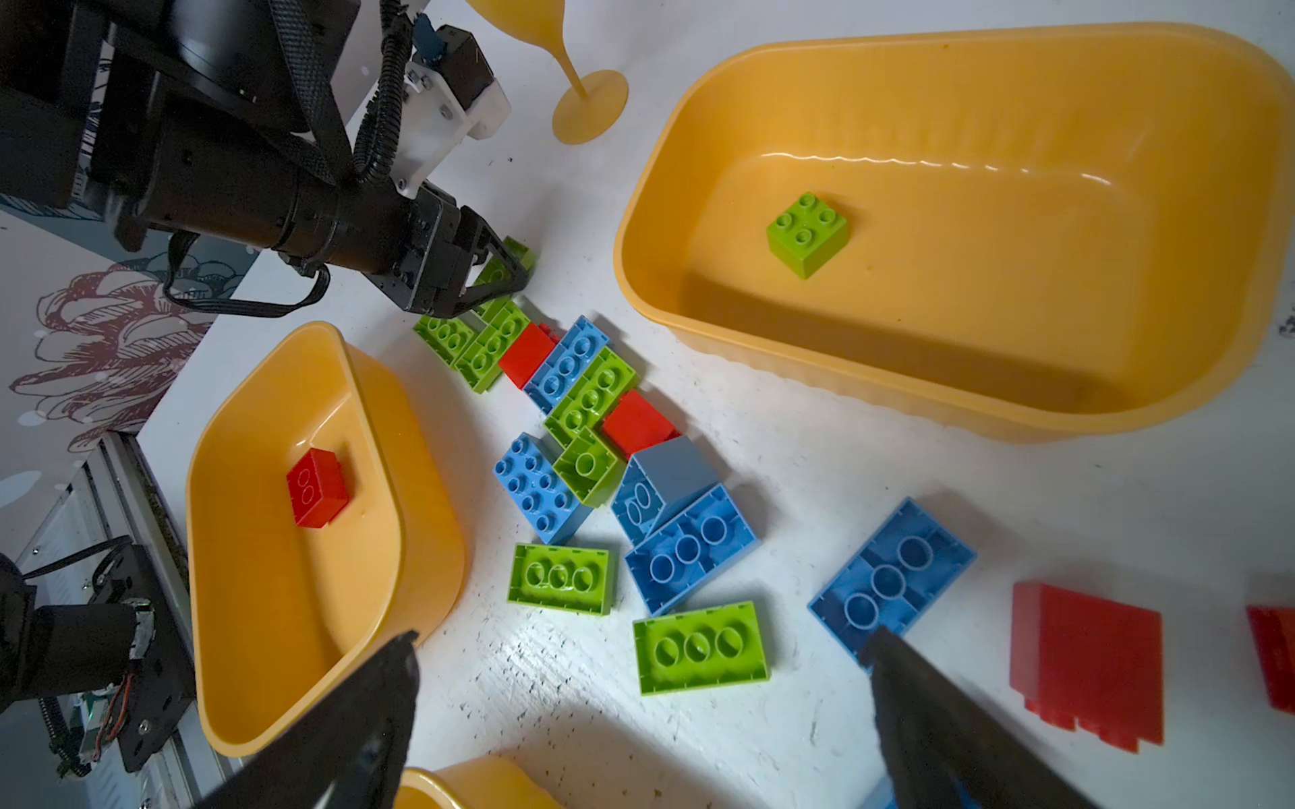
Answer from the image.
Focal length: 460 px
Q1. Give me a length estimate for the green lego at 699,650. Round it. Don't use digits.
A1. six centimetres

Q2. Tell me how far into the scene the blue brick at 680,557 sits, measured from the camera. Round it. Don't use digits.
A2. twenty-three centimetres

Q3. How far is the blue lego at 914,557 from where the picture was taken? Round it. Don't use digits.
A3. nineteen centimetres

Q4. Work out how long the blue lego at 914,557 is. Round it. Don't use digits.
A4. six centimetres

